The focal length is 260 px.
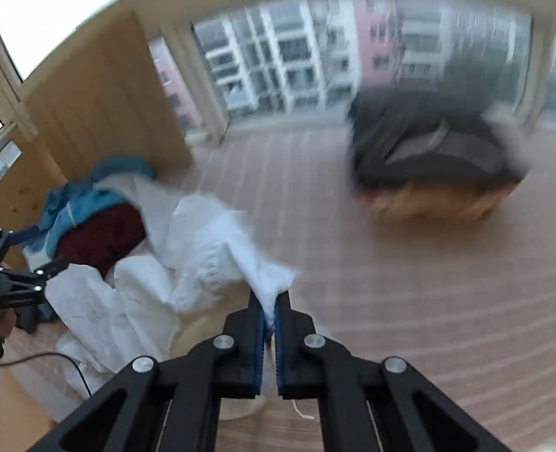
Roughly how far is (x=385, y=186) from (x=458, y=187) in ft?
0.376

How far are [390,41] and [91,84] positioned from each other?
28.78 inches

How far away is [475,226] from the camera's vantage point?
32.9 cm

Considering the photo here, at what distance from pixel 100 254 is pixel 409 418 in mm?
548

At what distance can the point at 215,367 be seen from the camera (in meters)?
0.069

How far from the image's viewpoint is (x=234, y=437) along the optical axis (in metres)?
0.232

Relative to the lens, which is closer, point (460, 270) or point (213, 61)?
point (460, 270)

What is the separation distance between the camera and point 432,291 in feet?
0.971

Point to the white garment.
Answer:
[199, 262]

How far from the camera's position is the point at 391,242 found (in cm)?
35.6

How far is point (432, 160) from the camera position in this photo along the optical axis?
0.963 feet

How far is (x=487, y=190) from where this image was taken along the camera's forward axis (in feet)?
0.925

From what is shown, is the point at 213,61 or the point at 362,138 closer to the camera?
the point at 362,138

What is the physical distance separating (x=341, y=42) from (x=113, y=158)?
0.659 metres

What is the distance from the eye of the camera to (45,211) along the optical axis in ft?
2.048

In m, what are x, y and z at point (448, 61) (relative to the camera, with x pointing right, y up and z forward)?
(0.417, 0.393, 0.441)

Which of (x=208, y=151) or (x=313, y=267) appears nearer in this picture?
(x=313, y=267)

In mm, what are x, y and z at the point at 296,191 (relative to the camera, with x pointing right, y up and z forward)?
(33, 61, 462)
